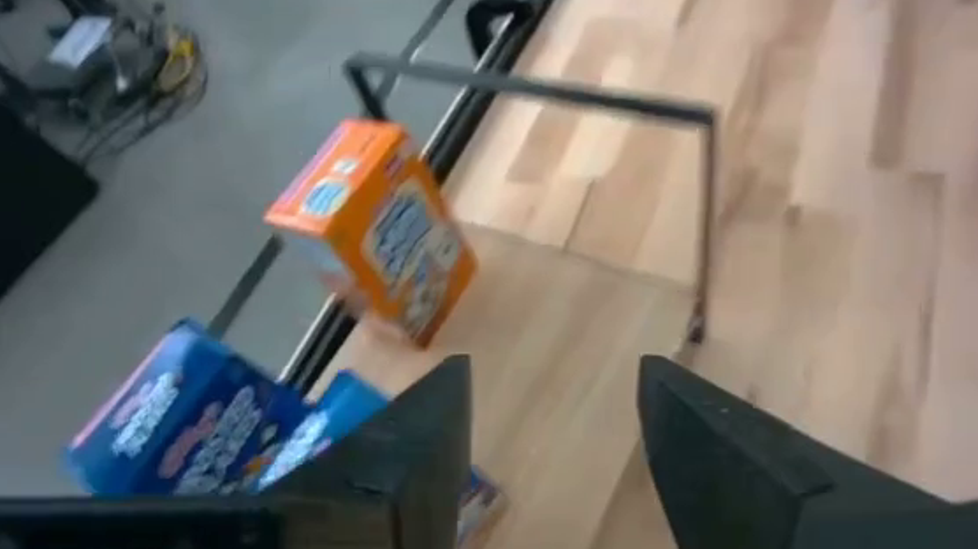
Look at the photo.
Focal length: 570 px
Is the orange box located at (361, 206) narrow enough to go between the gripper's fingers at their full opening of 10 centimetres? Write 1 for yes and 0 for no. 1
I need the orange box located at (361, 206) at the blue box located at (185, 435). Do I move it left or right in the picture? left
Up or down in the image: which way must the orange box located at (361, 206) move to reach the blue box located at (185, 435)? down
